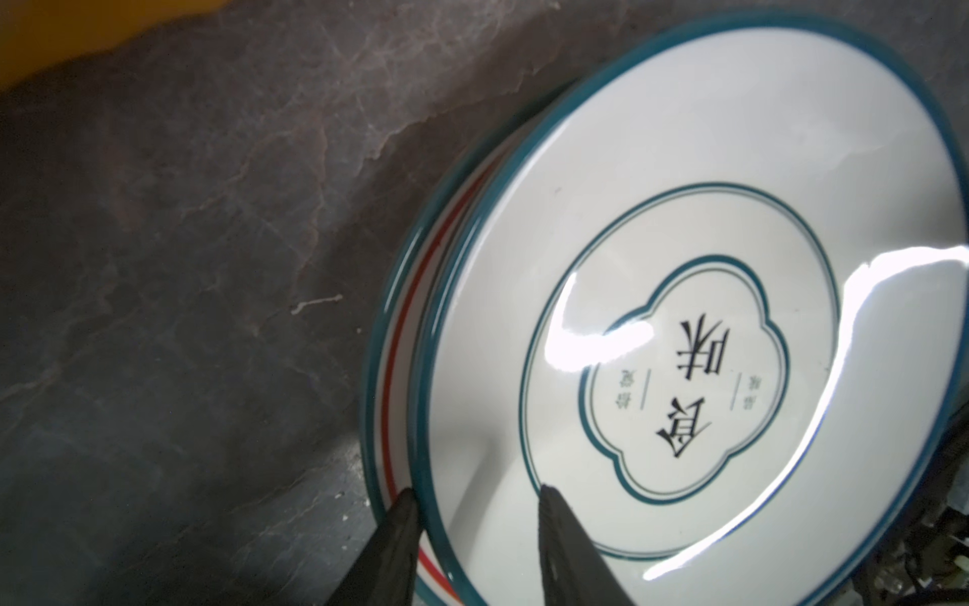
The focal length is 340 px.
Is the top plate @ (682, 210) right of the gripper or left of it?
Right, no doubt.

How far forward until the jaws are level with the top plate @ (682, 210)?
Still 4.3 centimeters.

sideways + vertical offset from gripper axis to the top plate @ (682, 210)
You'd move 6.3 centimeters right and 6.6 centimeters up.

